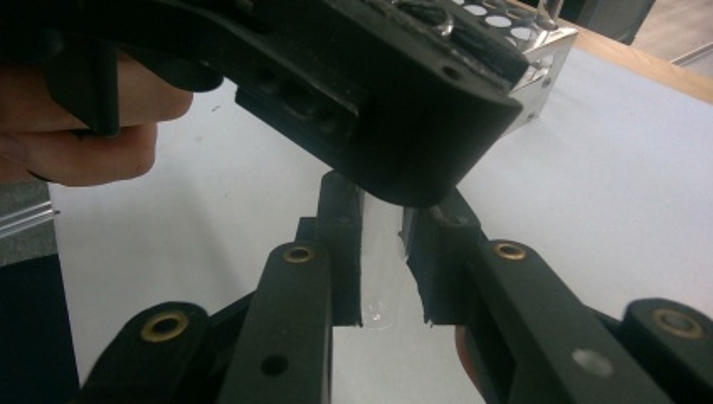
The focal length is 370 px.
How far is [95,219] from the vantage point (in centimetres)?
23.4

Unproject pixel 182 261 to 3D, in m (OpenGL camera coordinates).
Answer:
(-0.102, -0.035, -0.214)

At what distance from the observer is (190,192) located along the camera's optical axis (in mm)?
250

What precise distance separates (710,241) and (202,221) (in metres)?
0.320

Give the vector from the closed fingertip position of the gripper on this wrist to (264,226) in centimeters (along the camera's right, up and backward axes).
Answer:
(-6.7, -0.9, -12.0)

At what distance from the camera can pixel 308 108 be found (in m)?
0.051

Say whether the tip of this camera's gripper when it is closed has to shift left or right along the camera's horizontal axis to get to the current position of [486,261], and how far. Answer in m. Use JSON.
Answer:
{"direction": "right", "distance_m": 0.021}

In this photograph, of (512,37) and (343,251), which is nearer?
(343,251)

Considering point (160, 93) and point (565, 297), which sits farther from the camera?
point (160, 93)

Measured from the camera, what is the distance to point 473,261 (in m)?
0.089

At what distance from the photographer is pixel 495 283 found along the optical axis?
3.01 inches

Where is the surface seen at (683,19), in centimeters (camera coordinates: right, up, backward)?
(189.4, 105.4, -210.7)

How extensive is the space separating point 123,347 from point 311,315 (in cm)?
3.2

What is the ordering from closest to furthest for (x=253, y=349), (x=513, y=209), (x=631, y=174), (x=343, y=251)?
(x=253, y=349) < (x=343, y=251) < (x=513, y=209) < (x=631, y=174)

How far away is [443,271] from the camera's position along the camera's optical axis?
0.303 ft

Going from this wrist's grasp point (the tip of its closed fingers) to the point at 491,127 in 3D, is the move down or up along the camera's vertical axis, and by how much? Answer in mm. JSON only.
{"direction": "up", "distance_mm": 17}

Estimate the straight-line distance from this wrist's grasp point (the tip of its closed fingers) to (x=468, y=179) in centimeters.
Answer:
16.7

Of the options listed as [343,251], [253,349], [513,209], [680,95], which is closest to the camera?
[253,349]

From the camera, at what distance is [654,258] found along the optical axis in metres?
0.219

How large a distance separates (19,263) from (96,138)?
247 millimetres

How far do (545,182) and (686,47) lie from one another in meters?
2.386

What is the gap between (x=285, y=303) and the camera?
6.9 centimetres

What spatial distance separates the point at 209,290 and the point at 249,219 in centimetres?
5.2

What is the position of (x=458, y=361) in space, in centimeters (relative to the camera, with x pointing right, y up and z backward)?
(5.0, -7.8, -17.8)

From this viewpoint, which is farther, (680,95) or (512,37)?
(680,95)

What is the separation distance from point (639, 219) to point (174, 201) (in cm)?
30.9

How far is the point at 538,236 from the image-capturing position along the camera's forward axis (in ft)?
0.750
